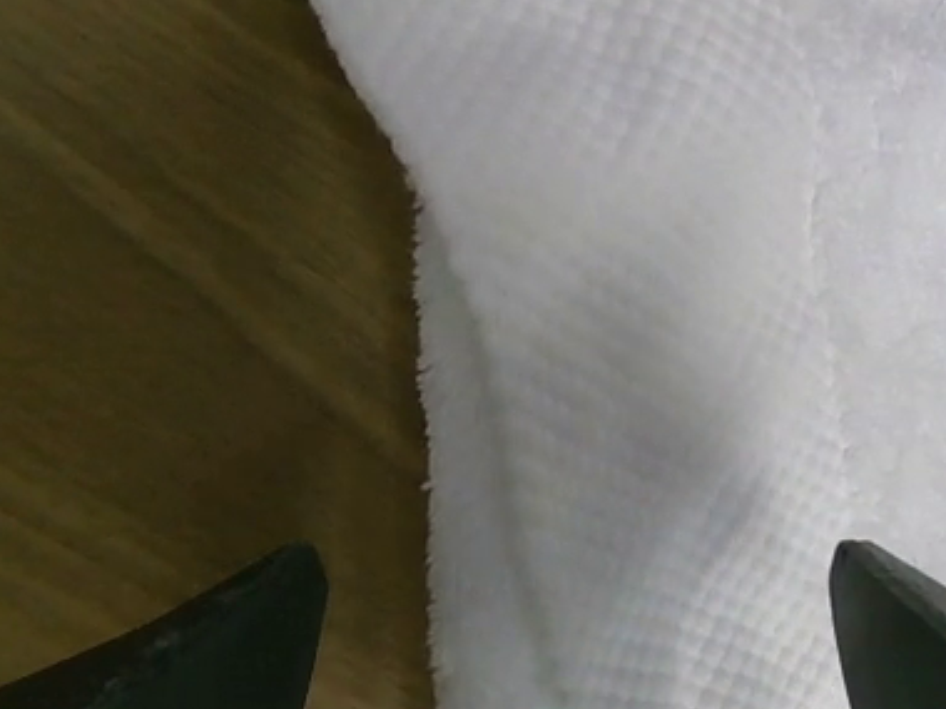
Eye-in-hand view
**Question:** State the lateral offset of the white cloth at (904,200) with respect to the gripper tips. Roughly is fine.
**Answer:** 7cm right, approximately.

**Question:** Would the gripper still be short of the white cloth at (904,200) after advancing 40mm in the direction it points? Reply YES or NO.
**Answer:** YES

